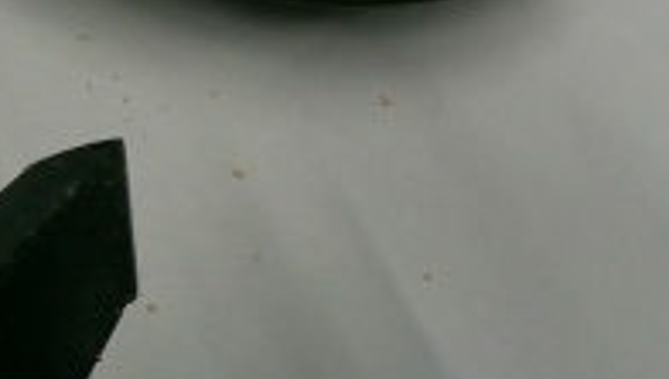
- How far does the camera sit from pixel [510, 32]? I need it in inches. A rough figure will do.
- Roughly 8 in.
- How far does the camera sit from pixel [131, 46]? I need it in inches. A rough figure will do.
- Roughly 6 in.
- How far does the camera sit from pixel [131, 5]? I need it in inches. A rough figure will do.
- Roughly 6 in.
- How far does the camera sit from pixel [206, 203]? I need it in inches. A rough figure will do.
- Roughly 6 in.
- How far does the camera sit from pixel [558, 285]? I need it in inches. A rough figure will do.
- Roughly 7 in.
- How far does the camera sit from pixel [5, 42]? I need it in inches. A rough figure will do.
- Roughly 6 in.
